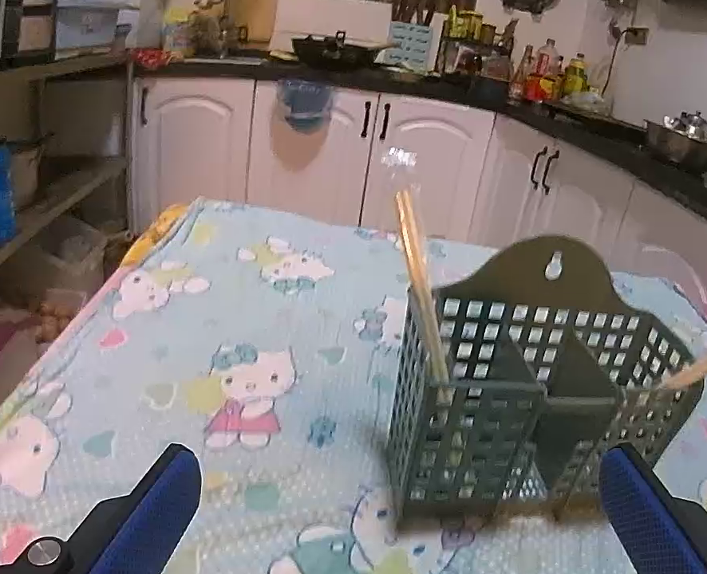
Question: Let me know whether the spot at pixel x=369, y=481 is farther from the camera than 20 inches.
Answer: no

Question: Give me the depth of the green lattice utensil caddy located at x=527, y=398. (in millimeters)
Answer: 228 millimeters

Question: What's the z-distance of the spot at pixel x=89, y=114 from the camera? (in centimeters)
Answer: 143.3 centimeters

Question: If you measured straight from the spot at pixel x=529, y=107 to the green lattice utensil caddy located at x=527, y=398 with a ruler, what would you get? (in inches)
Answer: 62.3 inches

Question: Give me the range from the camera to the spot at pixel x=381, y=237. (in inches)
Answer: 26.1 inches

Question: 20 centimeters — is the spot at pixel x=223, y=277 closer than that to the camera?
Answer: no

